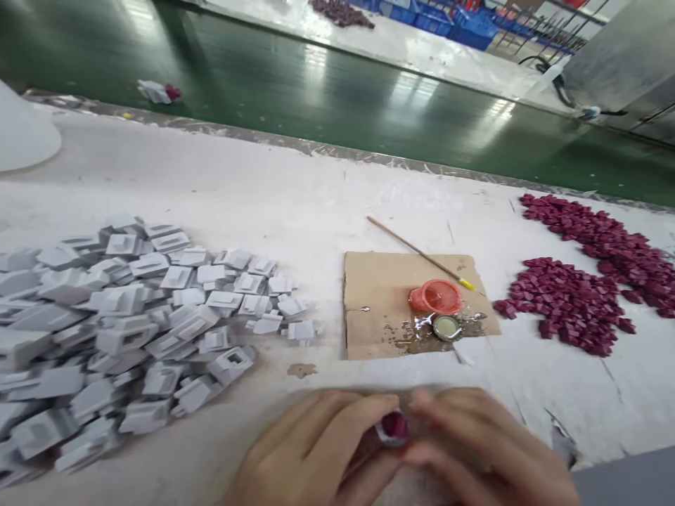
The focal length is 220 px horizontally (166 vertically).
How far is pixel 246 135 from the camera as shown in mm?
272

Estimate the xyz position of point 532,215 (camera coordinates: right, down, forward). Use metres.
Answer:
(0.284, -0.073, 0.288)

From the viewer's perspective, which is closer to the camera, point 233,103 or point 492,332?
point 492,332

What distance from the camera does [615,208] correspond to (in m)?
0.345

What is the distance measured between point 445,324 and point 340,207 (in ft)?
0.626

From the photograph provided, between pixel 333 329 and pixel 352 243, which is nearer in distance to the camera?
pixel 333 329

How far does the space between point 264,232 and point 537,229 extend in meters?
0.370

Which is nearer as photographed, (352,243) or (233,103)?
(352,243)

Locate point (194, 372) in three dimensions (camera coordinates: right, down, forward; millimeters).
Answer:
(-94, 105, 156)

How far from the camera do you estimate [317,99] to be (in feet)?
9.871

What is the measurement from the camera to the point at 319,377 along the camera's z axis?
0.546ft

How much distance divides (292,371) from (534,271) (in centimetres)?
29.2

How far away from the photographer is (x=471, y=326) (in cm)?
19.5

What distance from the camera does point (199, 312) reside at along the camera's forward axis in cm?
15.1

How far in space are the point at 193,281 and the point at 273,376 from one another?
0.109 meters

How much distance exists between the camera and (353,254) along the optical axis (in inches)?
8.53

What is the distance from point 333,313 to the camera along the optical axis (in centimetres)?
19.1

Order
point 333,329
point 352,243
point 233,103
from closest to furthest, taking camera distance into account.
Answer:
point 333,329, point 352,243, point 233,103

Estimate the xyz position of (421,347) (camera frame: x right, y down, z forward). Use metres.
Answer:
(0.073, 0.108, 0.181)

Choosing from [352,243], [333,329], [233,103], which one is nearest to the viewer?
[333,329]

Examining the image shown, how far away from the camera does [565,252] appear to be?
0.912 ft

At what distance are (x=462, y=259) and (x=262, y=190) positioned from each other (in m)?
0.239

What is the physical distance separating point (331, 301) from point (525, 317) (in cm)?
21.5
